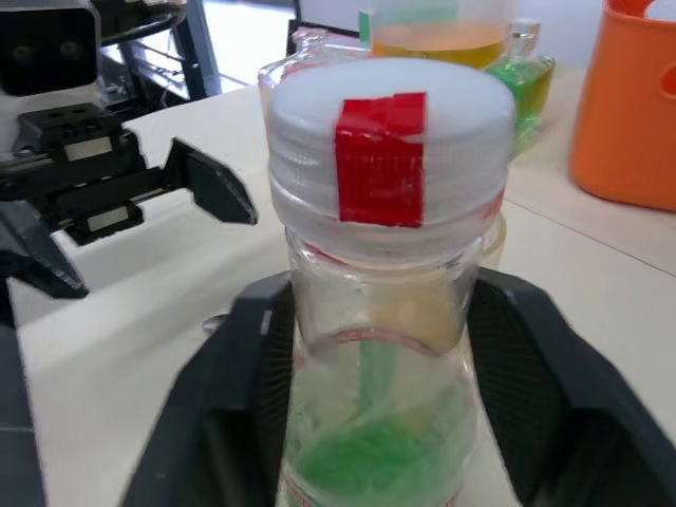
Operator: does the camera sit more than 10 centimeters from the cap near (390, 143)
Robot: no
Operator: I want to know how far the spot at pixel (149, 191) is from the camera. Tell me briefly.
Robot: I'd say 21.3 centimeters.
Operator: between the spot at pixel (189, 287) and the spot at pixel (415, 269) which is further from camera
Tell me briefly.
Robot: I think the spot at pixel (189, 287).
